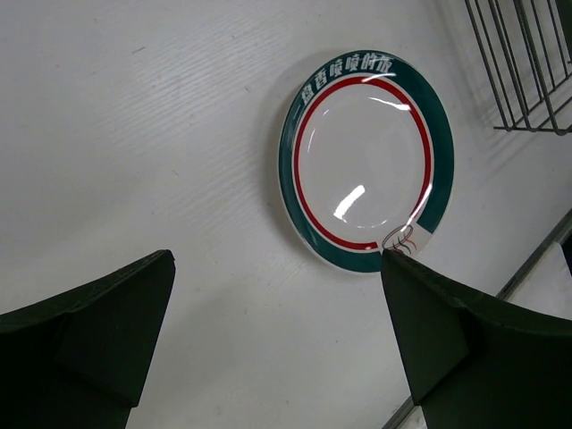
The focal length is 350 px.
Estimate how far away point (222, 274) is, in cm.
28.0
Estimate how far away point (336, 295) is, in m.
0.331
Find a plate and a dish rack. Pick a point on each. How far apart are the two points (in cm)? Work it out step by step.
Plate: pixel (366, 155), depth ≈ 32.8 cm
Dish rack: pixel (523, 36), depth ≈ 41.1 cm
Offset in the image plane ≈ 25.9 cm
Depth offset = 41.1 − 32.8 = 8.3 cm
Straight-line distance = √(offset in the image plane² + depth offset²) = √(25.9² + 8.3²) = 27.2 cm
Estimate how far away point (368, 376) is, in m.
0.359
